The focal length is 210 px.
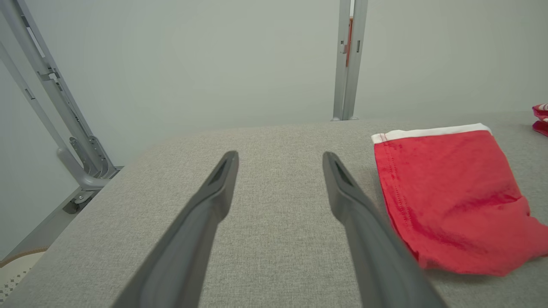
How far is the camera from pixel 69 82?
2.348 feet

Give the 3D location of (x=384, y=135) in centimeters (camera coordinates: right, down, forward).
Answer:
(13.9, -1.5, 26.1)

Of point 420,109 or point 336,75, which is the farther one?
point 420,109

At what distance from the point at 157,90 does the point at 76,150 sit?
484 millimetres

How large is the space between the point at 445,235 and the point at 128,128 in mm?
977

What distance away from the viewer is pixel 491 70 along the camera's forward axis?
0.678m

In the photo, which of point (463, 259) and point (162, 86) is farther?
point (162, 86)

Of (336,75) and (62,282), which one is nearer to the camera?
(62,282)

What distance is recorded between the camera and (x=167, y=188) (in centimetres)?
32.1

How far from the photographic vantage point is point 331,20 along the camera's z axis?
0.617 meters

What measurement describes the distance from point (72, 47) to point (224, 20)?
52.2cm

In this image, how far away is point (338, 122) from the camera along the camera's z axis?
18.37 inches

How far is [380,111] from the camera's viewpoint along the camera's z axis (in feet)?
2.516

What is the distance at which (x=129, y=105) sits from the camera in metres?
0.765

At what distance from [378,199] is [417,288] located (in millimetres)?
230

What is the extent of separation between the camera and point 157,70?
0.696 metres

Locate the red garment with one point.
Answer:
(445, 197)

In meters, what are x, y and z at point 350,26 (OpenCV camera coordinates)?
(0.235, -0.368, 0.627)
